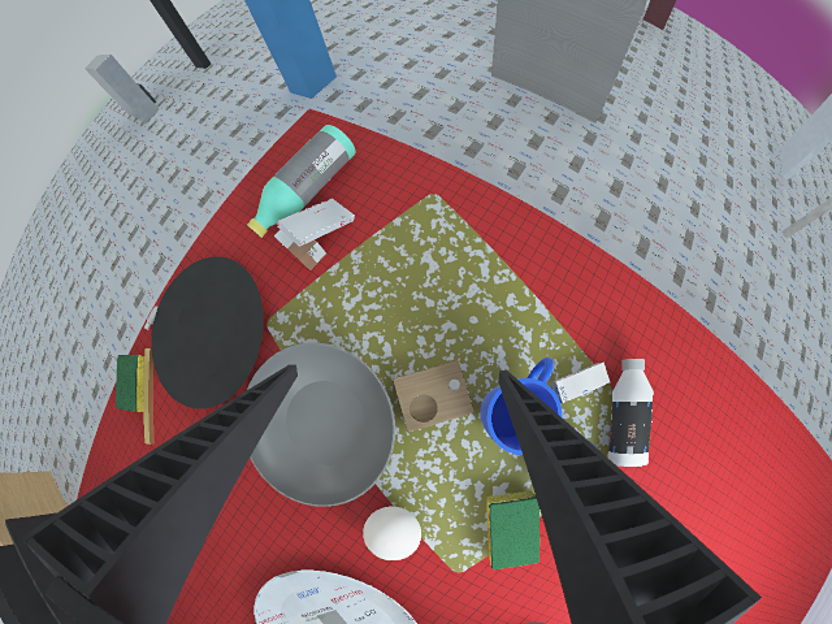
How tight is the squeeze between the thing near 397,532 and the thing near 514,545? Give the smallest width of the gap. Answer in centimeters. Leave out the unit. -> 7.9
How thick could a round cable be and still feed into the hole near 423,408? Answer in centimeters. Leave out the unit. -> 3.2
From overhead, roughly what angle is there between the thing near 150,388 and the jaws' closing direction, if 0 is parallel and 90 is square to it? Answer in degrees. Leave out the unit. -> 85
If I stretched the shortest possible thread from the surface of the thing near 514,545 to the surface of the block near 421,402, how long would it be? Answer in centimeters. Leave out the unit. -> 10.8
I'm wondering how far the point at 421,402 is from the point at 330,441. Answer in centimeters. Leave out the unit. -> 12.5
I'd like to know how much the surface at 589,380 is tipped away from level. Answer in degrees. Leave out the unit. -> 0
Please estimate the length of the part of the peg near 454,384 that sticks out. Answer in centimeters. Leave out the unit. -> 5.8
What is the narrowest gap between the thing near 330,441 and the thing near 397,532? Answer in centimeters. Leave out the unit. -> 2.8
